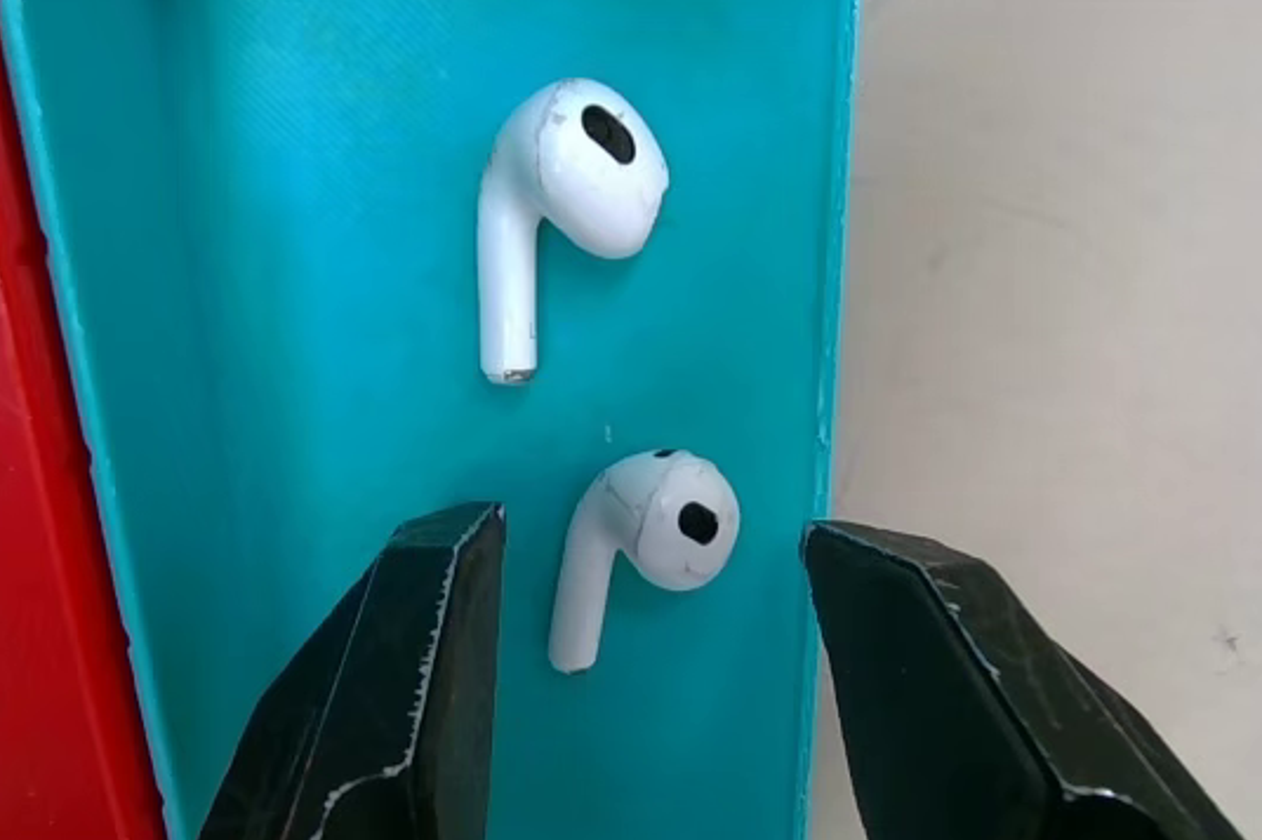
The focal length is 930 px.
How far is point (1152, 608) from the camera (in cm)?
13.2
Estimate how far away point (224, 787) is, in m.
0.061
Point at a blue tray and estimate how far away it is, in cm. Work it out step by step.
Pixel: (262, 109)
Opposite edges: (93, 450), (827, 450)
Size in pixels = 827 - 93 = 734 px
Actual size: about 7.9 cm
Distance = focal length * actual size / size in pixels = 930 * 7.9 / 734 = 10.0 cm
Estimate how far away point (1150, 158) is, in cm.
11.3
